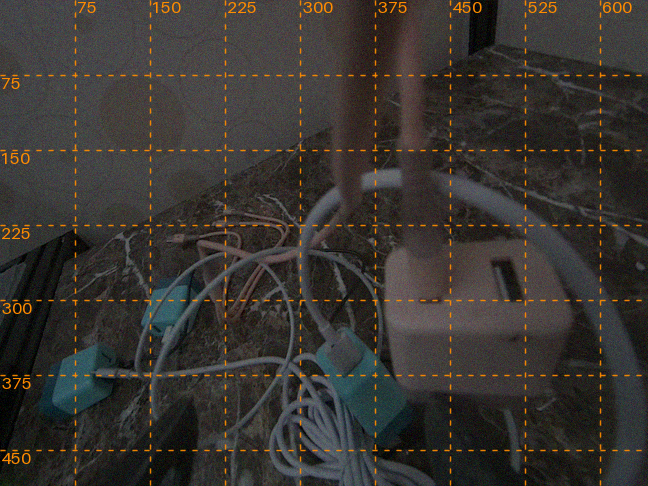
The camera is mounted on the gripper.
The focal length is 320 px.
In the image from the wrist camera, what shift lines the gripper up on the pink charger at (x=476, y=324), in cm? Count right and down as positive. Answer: (3.8, -3.8)
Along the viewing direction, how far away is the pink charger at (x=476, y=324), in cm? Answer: 7.1
